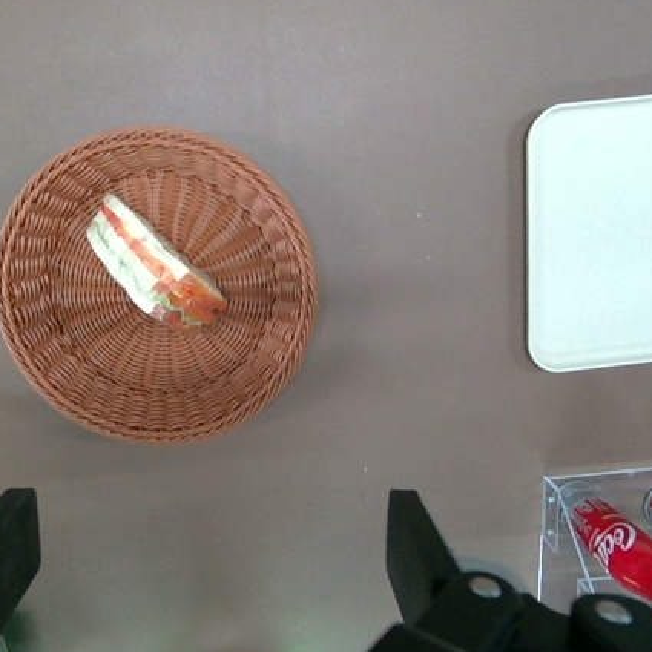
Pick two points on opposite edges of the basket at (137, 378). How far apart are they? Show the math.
Physical span ≈ 28.7 cm
Opposite edges: (154, 128), (154, 442)
Apparent span = 442 - 128 = 314 px
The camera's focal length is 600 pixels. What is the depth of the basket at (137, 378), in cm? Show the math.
Distance = focal length × physical span / apparent span = 600 × 28.7 / 314 = 54.8 cm
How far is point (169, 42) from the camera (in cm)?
54.4
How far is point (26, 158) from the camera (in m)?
0.564
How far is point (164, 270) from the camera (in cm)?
47.1
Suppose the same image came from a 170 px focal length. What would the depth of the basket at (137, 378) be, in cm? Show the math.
Distance = focal length × physical span / apparent span = 170 × 28.7 / 314 = 15.5 cm
